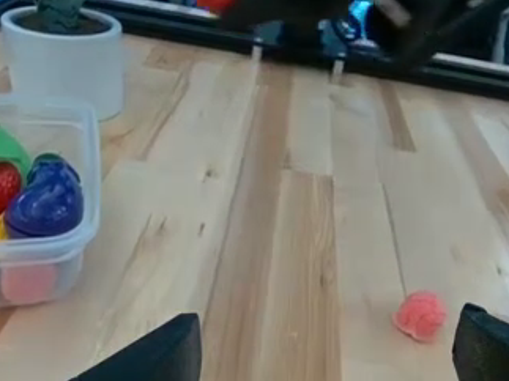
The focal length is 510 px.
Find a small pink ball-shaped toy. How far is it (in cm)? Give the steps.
Position in the image: (421, 315)
Edges: (408, 336), (435, 295)
Span in the image = √((435 − 408)² + (336 − 295)²) = 49 px
True span ≈ 2.9 cm
Depth = focal length × true span ÷ span in the image = 510 × 2.9 ÷ 49 = 30.2 cm
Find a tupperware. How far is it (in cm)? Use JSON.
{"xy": [22, 271], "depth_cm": 24.6}
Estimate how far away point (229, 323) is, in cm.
28.8
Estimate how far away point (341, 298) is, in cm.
31.9
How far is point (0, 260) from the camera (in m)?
0.229
